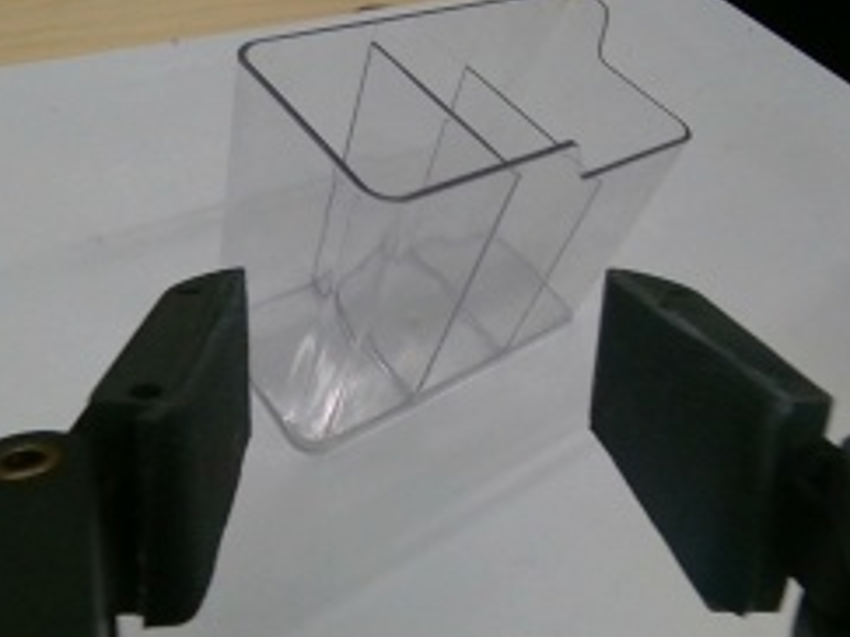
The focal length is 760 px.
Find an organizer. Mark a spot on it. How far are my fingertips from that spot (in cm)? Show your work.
Where the fingertips would meet: at (439, 372), depth ≈ 11.4 cm
Organizer: at (452, 155), depth ≈ 21.4 cm
Forward = object depth - fingertip depth = 21.4 - 11.4 = 10.0 cm
Right of the fingertips ≈ 1.2 cm
Down from the fingertips ≈ -5.4 cm
Distance = sqrt(forward^2 + right^2 + down^2) = sqrt(10.0^2 + 1.2^2 + (-5.4)^2) = 11.4 cm
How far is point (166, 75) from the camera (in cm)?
33.6
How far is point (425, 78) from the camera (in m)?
0.229
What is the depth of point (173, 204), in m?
0.285
